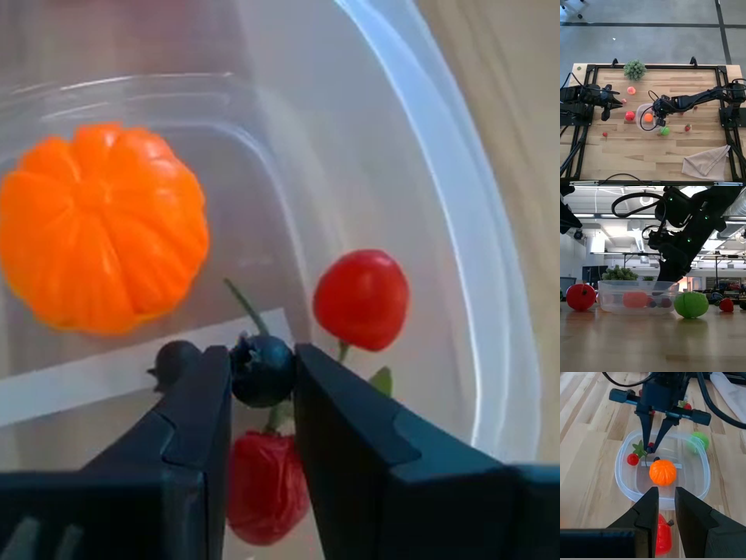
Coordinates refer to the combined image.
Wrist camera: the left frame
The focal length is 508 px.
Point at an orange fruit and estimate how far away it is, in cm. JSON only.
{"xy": [101, 226], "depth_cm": 11.3}
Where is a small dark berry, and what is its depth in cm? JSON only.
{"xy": [260, 373], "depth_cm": 10.2}
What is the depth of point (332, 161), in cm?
16.3
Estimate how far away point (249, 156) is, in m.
0.16
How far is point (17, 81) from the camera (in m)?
0.17
